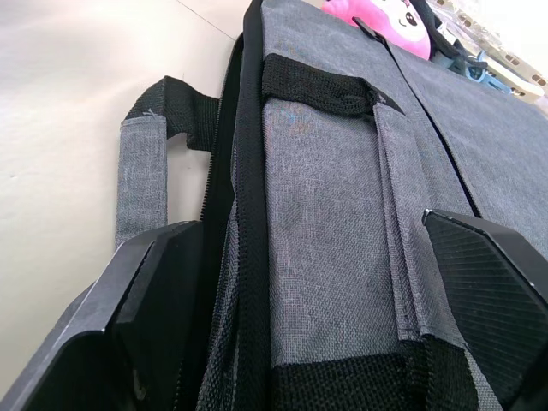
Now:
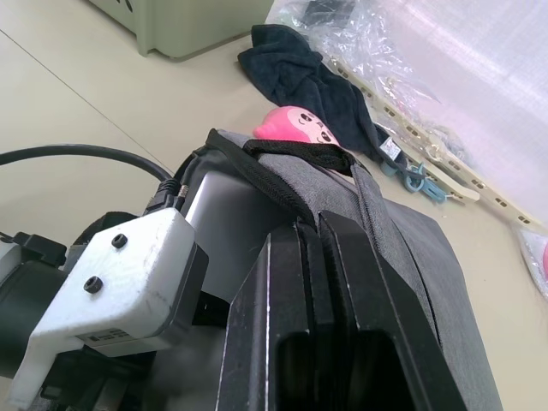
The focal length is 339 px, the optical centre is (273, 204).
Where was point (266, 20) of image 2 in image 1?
out of view
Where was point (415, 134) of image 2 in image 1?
[468, 24]
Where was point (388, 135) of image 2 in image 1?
[441, 22]
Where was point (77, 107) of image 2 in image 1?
out of view
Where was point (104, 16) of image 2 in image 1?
out of view
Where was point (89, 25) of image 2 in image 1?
out of view
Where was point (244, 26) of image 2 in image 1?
out of view
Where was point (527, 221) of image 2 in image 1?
out of view
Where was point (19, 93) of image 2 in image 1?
out of view
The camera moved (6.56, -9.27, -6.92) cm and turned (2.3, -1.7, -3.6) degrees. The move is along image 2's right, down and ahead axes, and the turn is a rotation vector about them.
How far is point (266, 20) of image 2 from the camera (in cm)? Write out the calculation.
In image 1: out of view, so can't triangulate
Depth by eye ≈ 56.8 cm
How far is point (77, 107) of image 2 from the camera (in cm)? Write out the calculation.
In image 1: out of view, so can't triangulate
Depth by eye ≈ 31.0 cm
